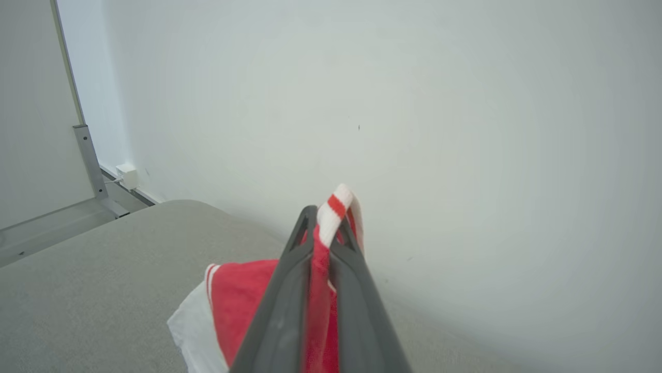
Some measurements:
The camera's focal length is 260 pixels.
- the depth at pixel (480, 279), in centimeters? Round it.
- 43 cm, roughly.
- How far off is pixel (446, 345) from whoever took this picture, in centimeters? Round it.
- The camera is 33 cm from pixel (446, 345).
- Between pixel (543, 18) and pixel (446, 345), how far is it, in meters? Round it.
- Roughly 0.42 m.
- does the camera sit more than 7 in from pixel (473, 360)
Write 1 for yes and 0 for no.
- 1
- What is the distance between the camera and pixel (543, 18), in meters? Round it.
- Pixel (543, 18) sits about 0.28 m away.
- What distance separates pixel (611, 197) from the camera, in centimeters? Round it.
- 31 cm, roughly.
